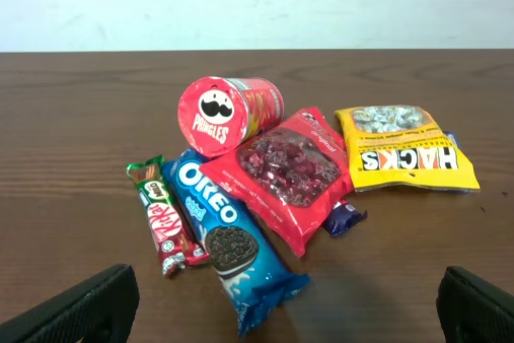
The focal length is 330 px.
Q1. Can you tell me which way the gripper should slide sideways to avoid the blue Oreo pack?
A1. Right

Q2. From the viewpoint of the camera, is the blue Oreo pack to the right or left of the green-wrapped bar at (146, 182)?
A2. Right

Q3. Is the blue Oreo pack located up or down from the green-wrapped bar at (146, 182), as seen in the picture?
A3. Down

